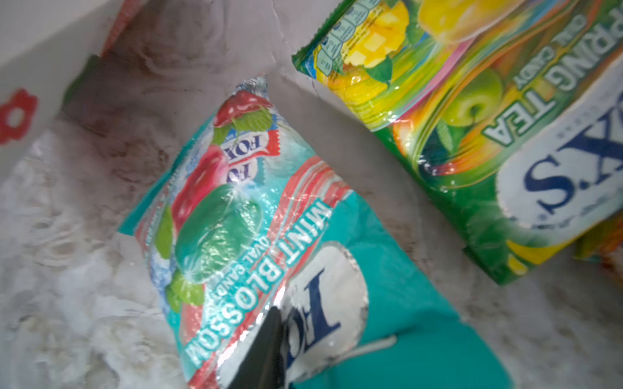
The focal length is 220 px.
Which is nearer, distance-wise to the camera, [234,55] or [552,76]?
[552,76]

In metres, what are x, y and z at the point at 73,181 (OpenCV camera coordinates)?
(-0.198, -0.010, 0.184)

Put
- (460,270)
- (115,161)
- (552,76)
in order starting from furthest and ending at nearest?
(115,161), (460,270), (552,76)

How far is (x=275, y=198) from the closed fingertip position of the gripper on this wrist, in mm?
50

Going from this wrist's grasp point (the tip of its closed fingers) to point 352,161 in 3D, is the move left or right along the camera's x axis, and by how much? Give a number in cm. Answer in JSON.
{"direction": "right", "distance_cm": 2.8}

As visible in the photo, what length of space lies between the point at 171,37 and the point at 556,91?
0.753 feet

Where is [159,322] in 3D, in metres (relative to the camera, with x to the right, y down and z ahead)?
(-0.107, 0.088, 0.158)

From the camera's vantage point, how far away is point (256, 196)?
98 mm

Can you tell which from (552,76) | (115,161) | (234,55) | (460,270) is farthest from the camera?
(115,161)

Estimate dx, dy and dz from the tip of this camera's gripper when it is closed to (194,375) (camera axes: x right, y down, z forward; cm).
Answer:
(-4.8, 2.4, 0.1)

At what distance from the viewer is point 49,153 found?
19.2 cm

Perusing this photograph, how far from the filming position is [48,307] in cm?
18.5

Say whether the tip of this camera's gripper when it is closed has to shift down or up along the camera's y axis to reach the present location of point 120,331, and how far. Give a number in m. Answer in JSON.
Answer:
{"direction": "down", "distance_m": 0.048}

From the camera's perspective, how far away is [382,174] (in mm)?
127

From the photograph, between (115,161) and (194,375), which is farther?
(115,161)

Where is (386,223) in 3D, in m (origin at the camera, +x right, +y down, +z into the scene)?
(0.046, 0.016, 0.125)

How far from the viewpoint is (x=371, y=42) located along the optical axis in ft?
0.330

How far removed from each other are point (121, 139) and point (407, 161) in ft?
0.690

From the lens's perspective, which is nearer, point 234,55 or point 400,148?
point 400,148

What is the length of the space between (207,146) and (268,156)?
1.40 inches

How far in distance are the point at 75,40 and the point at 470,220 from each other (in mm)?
190

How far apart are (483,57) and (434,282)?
0.335 ft

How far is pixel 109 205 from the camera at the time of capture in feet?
0.570

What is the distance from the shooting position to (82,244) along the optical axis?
0.179 meters

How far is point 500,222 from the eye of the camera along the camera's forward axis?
0.306 feet

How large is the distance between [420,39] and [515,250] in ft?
0.310

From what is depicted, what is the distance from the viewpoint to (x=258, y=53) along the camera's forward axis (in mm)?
149
